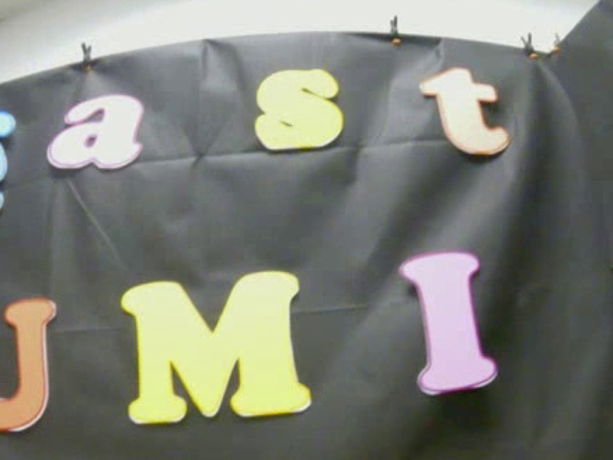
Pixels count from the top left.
[request] Is the spot at (566,39) more remote from the camera than the spot at (208,352)?
[reply] yes
[request] the depth at the spot at (243,448)?
[reply] about 0.751 meters
[request] Find the depth of the spot at (460,283).
[reply] about 0.911 meters
[request] How much distance separates the camera from the spot at (472,220)?
[reply] about 1.001 meters
[request] For my depth test, please say which of the spot at (112,149) and the spot at (598,396) is the farther object.
[reply] the spot at (112,149)
[request] Let me check the distance from the spot at (598,396) to the spot at (460,283).
[reply] about 0.447 meters
